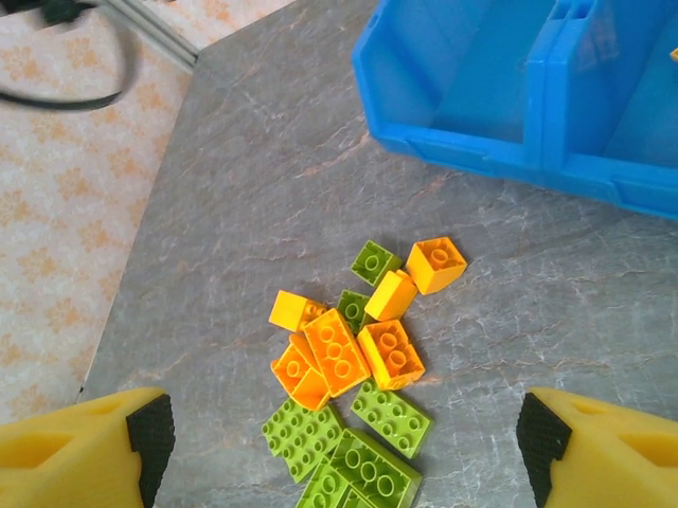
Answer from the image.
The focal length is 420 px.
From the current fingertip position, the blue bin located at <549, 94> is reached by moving 11.3 cm right, 5.1 cm up and 17.3 cm forward.
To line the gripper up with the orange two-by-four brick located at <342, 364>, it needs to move 0.1 cm left.
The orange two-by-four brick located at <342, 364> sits 31.8 cm from the camera.
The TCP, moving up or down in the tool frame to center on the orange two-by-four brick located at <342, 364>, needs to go 14.5 cm down.
